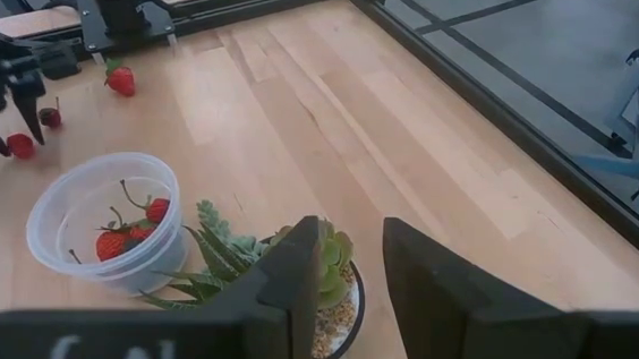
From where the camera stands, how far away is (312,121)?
0.452 metres

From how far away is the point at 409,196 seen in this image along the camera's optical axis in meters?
0.380

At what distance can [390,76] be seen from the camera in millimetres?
510

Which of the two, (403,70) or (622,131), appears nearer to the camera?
(403,70)

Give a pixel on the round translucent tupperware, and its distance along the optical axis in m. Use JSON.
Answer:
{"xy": [102, 216], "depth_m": 0.320}

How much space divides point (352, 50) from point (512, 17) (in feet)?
8.215

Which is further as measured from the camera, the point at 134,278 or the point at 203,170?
the point at 203,170

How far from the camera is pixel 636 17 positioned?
248.3 centimetres

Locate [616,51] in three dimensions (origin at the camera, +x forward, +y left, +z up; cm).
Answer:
(223.4, -184.6, 79.4)

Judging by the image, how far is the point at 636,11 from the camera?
2.538m

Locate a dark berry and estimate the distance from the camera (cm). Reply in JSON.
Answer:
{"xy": [51, 118], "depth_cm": 43.9}

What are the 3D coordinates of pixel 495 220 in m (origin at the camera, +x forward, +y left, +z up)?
(0.363, -0.176, -0.041)

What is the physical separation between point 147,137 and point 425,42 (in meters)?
0.406

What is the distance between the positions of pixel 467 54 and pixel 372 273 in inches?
88.12

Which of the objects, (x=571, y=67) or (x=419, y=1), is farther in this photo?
(x=419, y=1)

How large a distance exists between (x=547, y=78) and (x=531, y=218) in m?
2.118

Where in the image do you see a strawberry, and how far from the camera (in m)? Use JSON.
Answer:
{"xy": [121, 82], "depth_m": 0.470}

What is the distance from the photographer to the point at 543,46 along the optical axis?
7.435 feet

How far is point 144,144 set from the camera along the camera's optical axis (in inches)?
16.86

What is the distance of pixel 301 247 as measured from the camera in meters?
0.080
